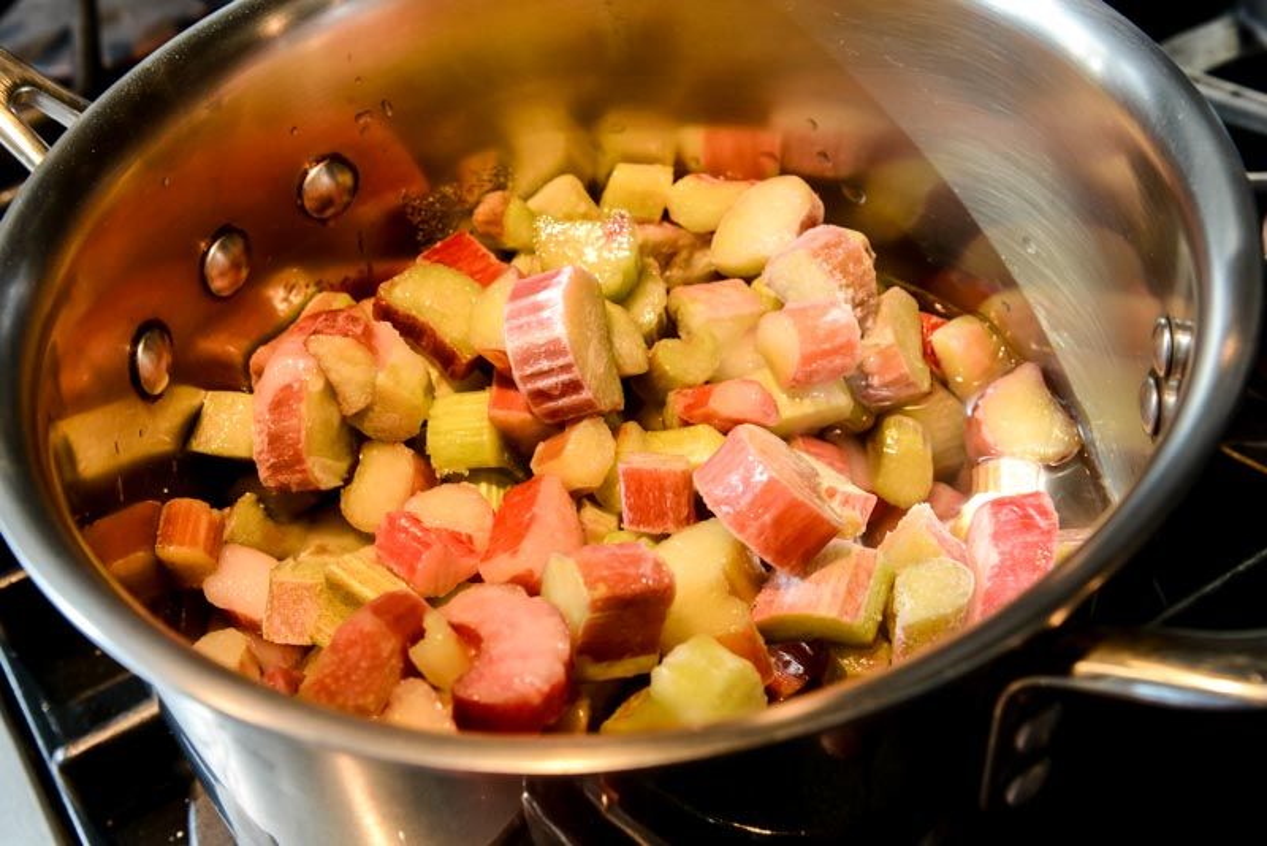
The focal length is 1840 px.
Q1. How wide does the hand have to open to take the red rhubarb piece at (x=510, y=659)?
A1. 0.024 m

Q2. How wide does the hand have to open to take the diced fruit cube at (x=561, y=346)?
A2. 0.020 m

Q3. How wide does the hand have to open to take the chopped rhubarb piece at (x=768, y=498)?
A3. 0.026 m

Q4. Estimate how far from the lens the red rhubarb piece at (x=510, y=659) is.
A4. 0.305 m

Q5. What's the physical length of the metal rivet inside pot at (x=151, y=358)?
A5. 0.015 m

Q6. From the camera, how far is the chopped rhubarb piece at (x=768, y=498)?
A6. 0.331 m

